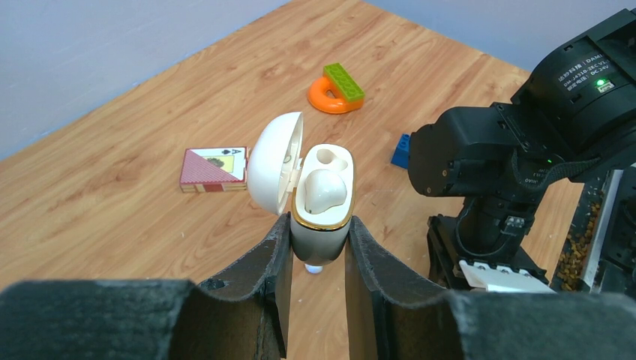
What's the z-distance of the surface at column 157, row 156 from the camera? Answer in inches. about 19.2 inches
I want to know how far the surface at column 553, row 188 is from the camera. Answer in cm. about 49.7 centimetres
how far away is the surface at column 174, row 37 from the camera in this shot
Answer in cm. about 58.8 centimetres
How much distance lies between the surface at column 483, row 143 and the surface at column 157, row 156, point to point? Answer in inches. about 17.8 inches
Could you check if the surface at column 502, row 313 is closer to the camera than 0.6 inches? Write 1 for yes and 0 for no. 0
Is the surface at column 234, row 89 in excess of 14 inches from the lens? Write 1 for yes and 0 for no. 1
